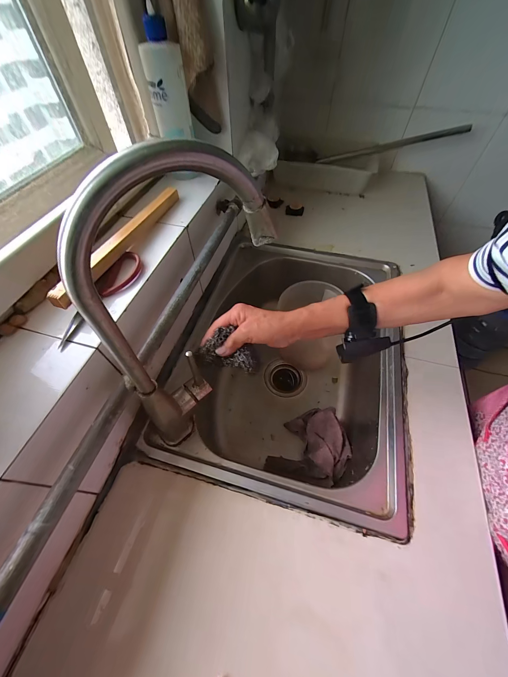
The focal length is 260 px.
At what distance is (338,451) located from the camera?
51.7cm

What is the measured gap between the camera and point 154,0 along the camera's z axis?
390mm

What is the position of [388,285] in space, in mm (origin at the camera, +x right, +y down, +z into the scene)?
(180, -71, 348)

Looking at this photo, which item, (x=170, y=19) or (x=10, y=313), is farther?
(x=170, y=19)

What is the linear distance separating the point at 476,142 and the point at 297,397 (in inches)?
35.47

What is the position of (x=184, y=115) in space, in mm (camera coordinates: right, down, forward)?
(-118, -380, 443)

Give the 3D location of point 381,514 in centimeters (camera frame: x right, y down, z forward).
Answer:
(17.4, 24.1, 35.6)

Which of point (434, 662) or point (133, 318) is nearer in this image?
point (434, 662)

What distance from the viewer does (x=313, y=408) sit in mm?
630

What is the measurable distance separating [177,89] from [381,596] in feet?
2.505

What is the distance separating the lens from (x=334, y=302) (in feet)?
1.172

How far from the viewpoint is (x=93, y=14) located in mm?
399

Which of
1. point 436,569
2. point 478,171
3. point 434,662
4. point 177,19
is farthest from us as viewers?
point 478,171

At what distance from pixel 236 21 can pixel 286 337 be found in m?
0.517

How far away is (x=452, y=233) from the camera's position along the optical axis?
92.9 cm

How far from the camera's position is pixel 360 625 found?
30.1 cm

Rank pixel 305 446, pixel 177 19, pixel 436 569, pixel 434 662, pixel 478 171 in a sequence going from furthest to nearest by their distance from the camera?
pixel 478 171
pixel 305 446
pixel 177 19
pixel 436 569
pixel 434 662

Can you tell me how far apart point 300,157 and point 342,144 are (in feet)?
0.427

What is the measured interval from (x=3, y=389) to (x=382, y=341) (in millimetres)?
488

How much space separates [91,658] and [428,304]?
0.635 m

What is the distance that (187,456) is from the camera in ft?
1.301

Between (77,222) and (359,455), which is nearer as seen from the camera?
(77,222)

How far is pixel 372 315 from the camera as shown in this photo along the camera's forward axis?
1.130 ft
